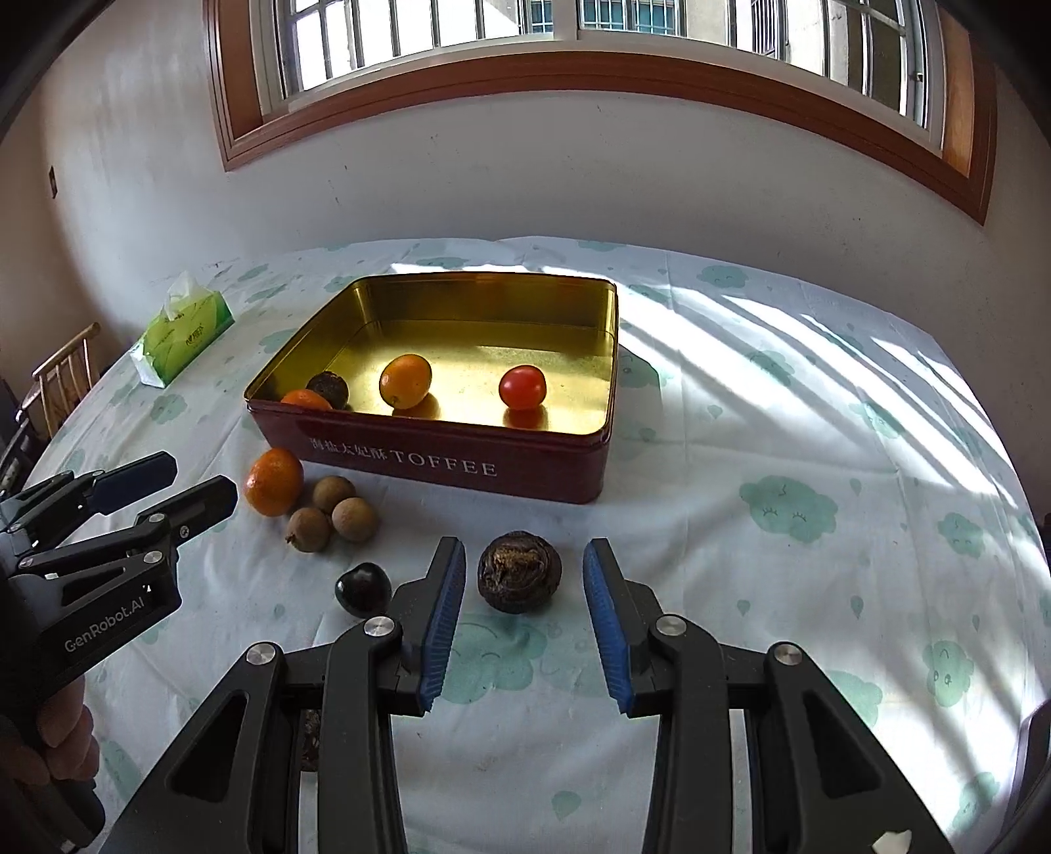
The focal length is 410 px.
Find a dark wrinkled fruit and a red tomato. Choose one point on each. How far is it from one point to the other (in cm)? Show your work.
Dark wrinkled fruit: at (519, 567), depth ≈ 16.7 cm
Red tomato: at (523, 389), depth ≈ 25.1 cm
Offset across the image ≈ 8.7 cm
Depth offset = 25.1 − 16.7 = 8.4 cm
Distance = √(offset across the image² + depth offset²) = √(8.7² + 8.4²) = 12.1 cm
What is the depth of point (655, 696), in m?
0.063
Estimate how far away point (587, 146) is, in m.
0.474
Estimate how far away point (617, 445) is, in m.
0.243
